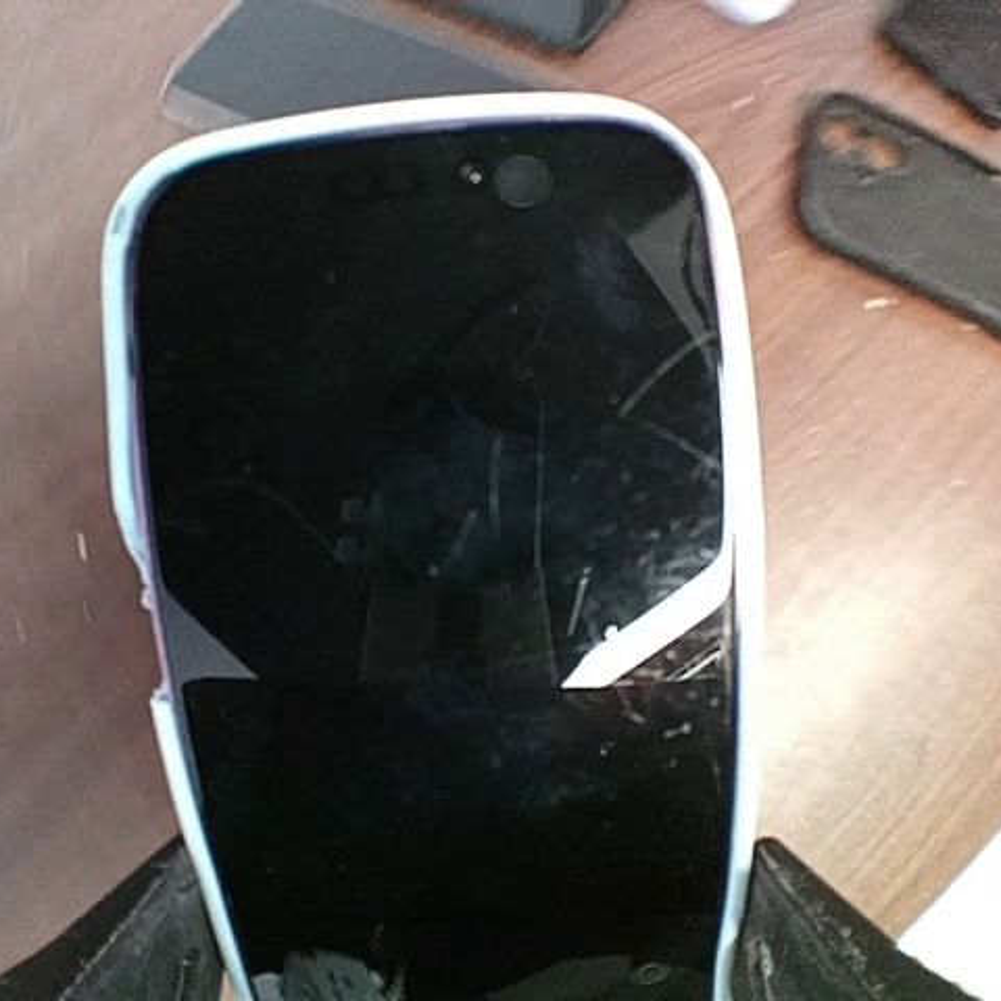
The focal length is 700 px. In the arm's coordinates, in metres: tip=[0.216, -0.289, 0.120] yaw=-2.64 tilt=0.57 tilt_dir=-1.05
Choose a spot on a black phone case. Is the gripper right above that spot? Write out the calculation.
Black phone case: pixel (897, 199)
Going straight down, the gripper lands at: (476, 887)
Error right in the picture ≈ 0.158 m
Error up in the picture ≈ 0.192 m
Picture right, in the arm's axes = (cos(yaw), sin(yaw)) = (cos(-2.64), sin(-2.64)) = (-0.877, -0.481)
Picture up, in the arm's axes = (-sin(yaw), cos(yaw)) = (0.481, -0.877)
Move = error right × picture right + error up × picture up = 0.158 × (-0.877, -0.481) + 0.192 × (0.481, -0.877) = (-0.046, -0.244) m
New position = tip + move = (0.216, -0.289) + (-0.046, -0.244) = (0.170, -0.533) m
Length of the move = √((-0.046)² + (-0.244)²) = 0.248 m
Lined up (within 0.02 m)? 0.248 ≥ 0.02, so no
